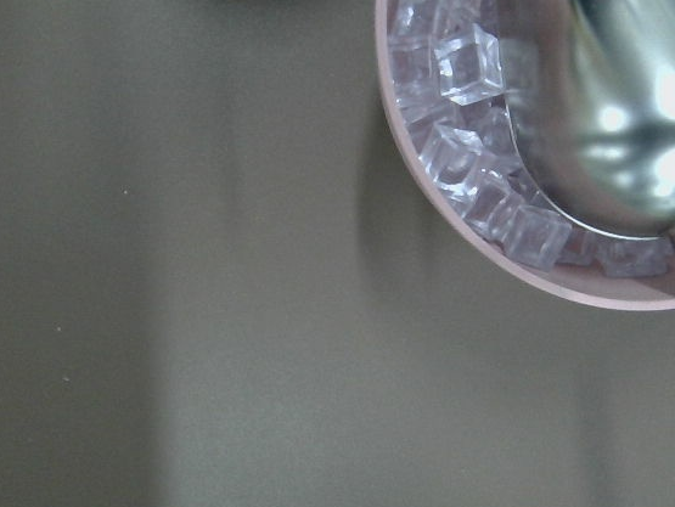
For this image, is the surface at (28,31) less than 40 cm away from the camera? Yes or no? yes
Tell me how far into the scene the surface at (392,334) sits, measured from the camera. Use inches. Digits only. 11.6
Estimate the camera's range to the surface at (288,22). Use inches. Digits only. 10.9
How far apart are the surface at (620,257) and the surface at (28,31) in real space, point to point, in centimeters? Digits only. 28.7
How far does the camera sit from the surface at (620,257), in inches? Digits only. 9.2
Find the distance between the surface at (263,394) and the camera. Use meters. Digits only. 0.290
